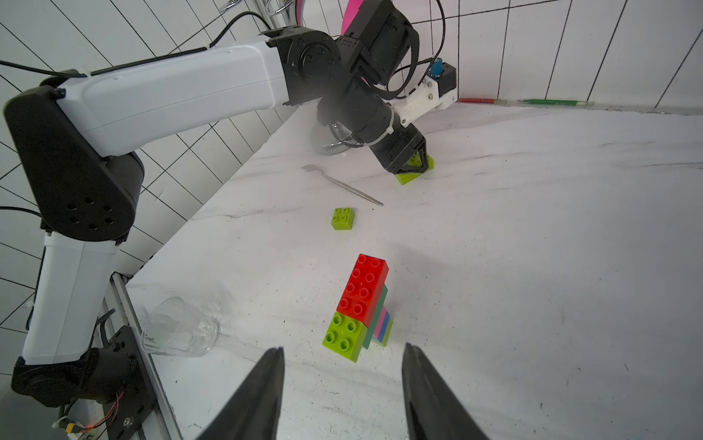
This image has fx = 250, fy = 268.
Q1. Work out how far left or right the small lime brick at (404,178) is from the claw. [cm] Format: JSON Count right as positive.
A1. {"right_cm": 10.5}

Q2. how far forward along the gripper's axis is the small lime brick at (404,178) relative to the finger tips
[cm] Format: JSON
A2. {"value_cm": 35.5}

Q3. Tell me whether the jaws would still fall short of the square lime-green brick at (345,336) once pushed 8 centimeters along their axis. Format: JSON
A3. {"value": true}

